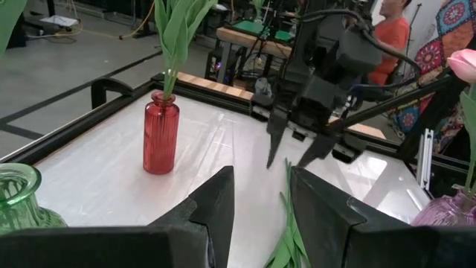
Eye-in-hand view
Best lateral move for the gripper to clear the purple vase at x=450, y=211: left.
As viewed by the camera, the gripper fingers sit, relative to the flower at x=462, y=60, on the left.
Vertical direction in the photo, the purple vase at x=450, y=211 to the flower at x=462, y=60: up.
